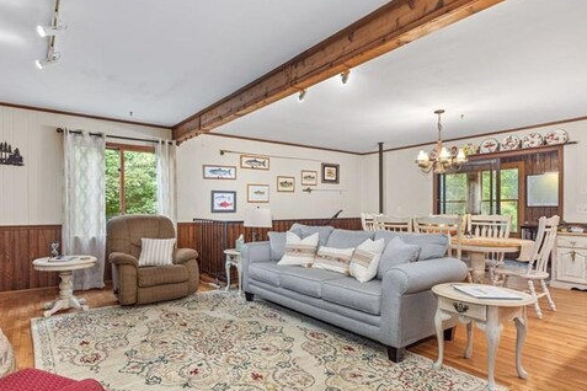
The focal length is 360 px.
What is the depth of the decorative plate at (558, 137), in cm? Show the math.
Opposite edges: (544, 138), (569, 135)
Physical size ≈ 37.6 cm
Size in the image = √((569 - 544)² + (138 - 135)²) = 25 px
Distance = focal length × physical size / size in the image = 360 × 37.6 / 25 = 541.4 cm
